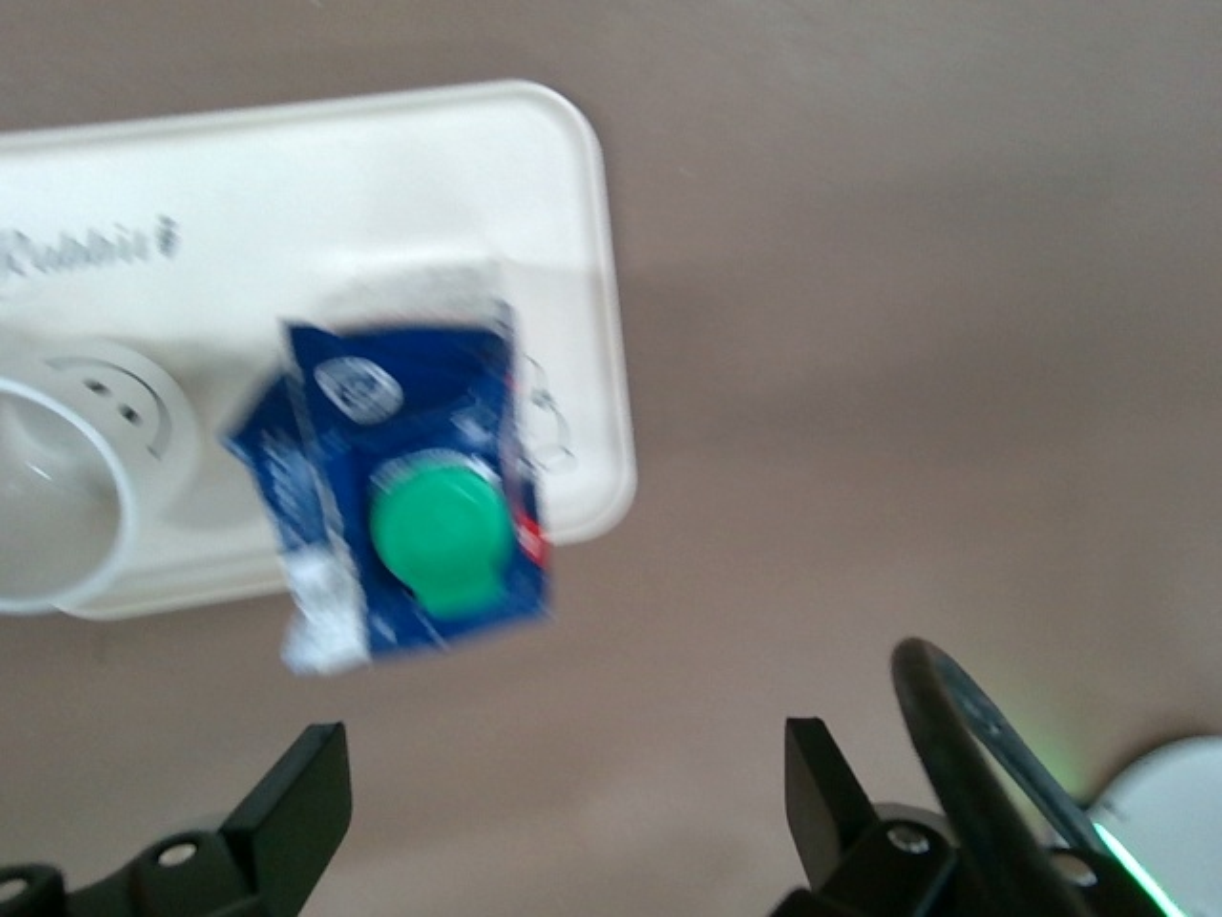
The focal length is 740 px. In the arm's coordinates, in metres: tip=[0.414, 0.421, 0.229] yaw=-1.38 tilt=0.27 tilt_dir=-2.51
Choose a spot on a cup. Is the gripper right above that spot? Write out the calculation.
Cup: at (100, 430)
Where the gripper would land: (536, 422)
Offset right in the image ≈ -0.163 m
Offset up in the image ≈ 0.030 m
Image right, in the arm's axes = (cos(yaw), sin(yaw)) = (cos(-1.38), sin(-1.38)) = (0.190, -0.982)
Image up, in the arm's axes = (-sin(yaw), cos(yaw)) = (0.982, 0.190)
Move = offset right × image right + offset up × image up = -0.163 × (0.190, -0.982) + 0.030 × (0.982, 0.190) = (-0.002, 0.166) m
Goal = tip + move = (0.414, 0.421) + (-0.002, 0.166) = (0.412, 0.587) m
Length of the move = √((-0.002)² + 0.166²) = 0.166 m
Lined up (within 0.02 m)? 0.166 ≥ 0.02, so no
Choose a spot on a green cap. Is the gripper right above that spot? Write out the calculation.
Green cap: at (440, 524)
Where the gripper would land: (536, 422)
Offset right in the image ≈ -0.028 m
Offset up in the image ≈ 0.037 m (measured in the arm's xy plane; from this camera angle, the point appears below the landing spot)
Image right, in the arm's axes = (cos(yaw), sin(yaw)) = (cos(-1.38), sin(-1.38)) = (0.190, -0.982)
Image up, in the arm's axes = (-sin(yaw), cos(yaw)) = (0.982, 0.190)
Move = offset right × image right + offset up × image up = -0.028 × (0.190, -0.982) + 0.037 × (0.982, 0.190) = (0.031, 0.035) m
Goal = tip + move = (0.414, 0.421) + (0.031, 0.035) = (0.445, 0.456) m
Length of the move = √(0.031² + 0.035²) = 0.047 m
Lined up (within 0.02 m)? 0.047 ≥ 0.02, so no
